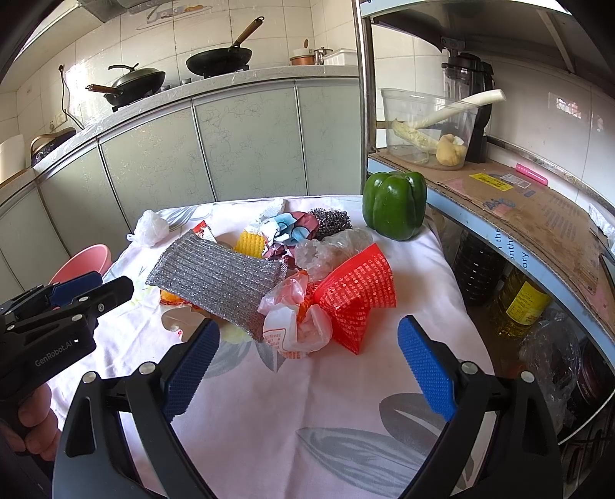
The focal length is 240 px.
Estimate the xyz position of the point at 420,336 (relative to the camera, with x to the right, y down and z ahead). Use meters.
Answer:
(0.049, 0.036, 0.090)

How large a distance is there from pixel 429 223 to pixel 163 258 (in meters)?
0.36

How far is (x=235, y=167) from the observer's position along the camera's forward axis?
2.745ft

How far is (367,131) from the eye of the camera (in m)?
0.48

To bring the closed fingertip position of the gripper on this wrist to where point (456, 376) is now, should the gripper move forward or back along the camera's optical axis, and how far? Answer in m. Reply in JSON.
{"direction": "back", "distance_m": 0.066}

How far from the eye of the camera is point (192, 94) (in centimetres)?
60.1

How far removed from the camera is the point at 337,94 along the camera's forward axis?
0.82 m

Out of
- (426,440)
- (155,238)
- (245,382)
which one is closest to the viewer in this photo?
(426,440)

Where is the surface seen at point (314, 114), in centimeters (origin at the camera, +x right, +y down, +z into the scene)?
(2.6, -56.1, 84.1)

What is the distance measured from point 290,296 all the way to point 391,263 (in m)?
0.13

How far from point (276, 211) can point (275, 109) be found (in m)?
0.65

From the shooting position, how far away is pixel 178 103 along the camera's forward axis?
60.6 cm

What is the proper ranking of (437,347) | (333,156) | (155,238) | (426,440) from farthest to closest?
(333,156) → (155,238) → (426,440) → (437,347)

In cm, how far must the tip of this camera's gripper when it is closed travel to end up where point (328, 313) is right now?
5.7

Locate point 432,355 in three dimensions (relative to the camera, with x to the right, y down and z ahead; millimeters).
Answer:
(48, 40, 77)

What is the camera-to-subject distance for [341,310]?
173mm

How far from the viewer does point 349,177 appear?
3.541 ft

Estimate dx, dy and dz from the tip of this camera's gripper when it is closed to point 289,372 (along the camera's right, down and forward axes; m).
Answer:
(-0.017, 0.061, 0.046)

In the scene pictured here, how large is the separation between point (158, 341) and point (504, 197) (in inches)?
21.16

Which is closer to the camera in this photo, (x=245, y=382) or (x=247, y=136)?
(x=245, y=382)

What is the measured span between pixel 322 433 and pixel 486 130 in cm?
77.2

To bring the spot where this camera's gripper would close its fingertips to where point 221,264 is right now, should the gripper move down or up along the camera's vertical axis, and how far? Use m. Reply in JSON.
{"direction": "up", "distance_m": 0.026}

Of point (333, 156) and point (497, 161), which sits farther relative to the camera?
point (333, 156)

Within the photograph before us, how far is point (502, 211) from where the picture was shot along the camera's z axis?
262 mm

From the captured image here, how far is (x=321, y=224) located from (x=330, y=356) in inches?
5.93

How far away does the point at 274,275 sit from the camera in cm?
23.3
